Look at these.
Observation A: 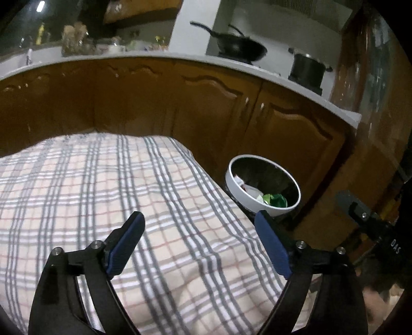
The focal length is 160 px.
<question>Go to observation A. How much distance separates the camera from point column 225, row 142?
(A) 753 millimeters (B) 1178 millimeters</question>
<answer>(A) 753 millimeters</answer>
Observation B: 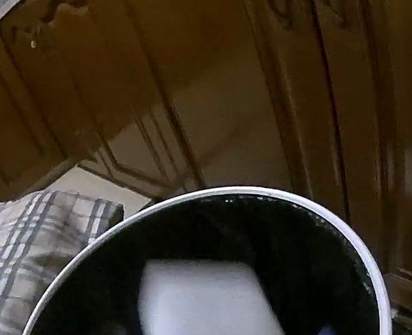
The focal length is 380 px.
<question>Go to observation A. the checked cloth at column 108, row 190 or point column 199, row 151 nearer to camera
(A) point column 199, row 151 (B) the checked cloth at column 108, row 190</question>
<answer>(B) the checked cloth at column 108, row 190</answer>
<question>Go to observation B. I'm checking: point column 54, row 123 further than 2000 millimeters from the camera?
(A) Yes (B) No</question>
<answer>(B) No</answer>
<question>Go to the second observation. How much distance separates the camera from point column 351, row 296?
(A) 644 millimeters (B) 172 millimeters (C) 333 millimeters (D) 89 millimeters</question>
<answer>(B) 172 millimeters</answer>
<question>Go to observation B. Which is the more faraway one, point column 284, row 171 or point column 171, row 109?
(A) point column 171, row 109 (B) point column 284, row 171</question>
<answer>(A) point column 171, row 109</answer>
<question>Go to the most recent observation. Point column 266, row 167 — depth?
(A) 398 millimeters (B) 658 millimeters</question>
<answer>(B) 658 millimeters</answer>
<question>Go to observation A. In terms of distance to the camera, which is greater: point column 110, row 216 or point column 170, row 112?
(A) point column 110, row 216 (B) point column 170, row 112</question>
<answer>(B) point column 170, row 112</answer>
